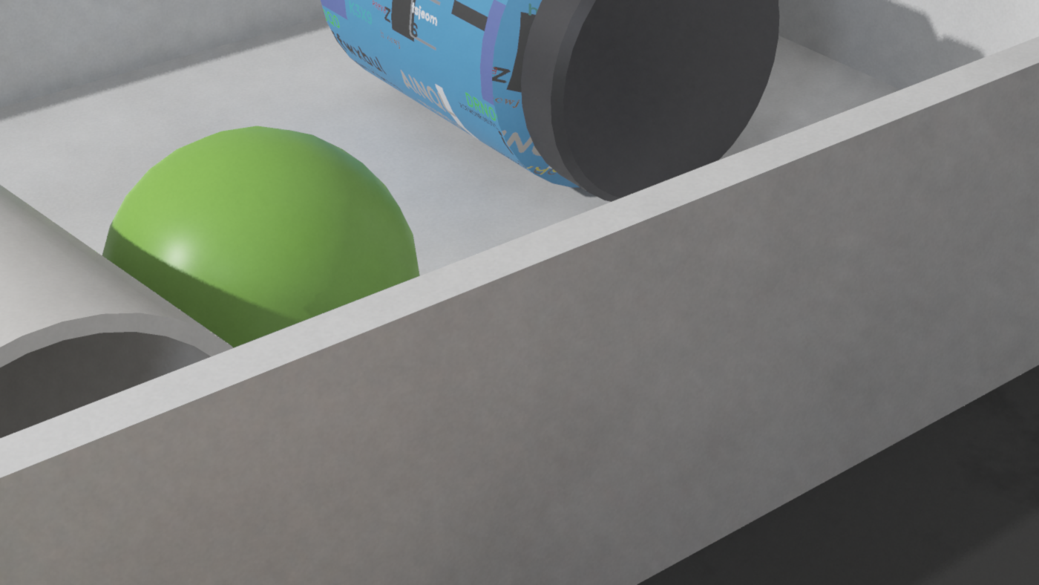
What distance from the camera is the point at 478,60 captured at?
1.217 ft

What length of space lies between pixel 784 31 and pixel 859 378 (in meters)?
0.20

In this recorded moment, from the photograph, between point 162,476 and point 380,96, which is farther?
point 380,96

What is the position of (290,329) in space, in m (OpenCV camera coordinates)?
(-0.032, 0.005, 0.222)

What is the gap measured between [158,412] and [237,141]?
9.9 cm

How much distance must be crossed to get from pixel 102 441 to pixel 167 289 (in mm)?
82

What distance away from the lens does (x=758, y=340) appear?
0.28 m

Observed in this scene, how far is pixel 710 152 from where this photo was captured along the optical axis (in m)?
0.40

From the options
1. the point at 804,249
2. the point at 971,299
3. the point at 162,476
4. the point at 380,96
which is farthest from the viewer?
the point at 380,96

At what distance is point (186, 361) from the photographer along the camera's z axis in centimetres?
26.5

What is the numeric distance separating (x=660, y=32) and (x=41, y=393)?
15.9 centimetres

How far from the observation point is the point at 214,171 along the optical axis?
0.29m

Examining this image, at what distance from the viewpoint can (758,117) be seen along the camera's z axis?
0.44 meters

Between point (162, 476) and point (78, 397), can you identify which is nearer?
point (162, 476)

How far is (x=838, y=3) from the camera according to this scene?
0.46m

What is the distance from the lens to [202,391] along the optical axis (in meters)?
0.21

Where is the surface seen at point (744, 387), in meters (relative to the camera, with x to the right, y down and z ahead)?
(0.039, 0.017, 0.281)

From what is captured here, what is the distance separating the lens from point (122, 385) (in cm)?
28.7

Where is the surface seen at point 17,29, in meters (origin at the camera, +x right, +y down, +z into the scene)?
(-0.138, -0.072, 0.442)

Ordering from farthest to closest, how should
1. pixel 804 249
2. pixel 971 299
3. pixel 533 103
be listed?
1. pixel 533 103
2. pixel 971 299
3. pixel 804 249

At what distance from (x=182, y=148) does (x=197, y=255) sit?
0.092ft

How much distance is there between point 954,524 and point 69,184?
0.771 feet

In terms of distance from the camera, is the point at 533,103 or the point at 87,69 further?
the point at 87,69
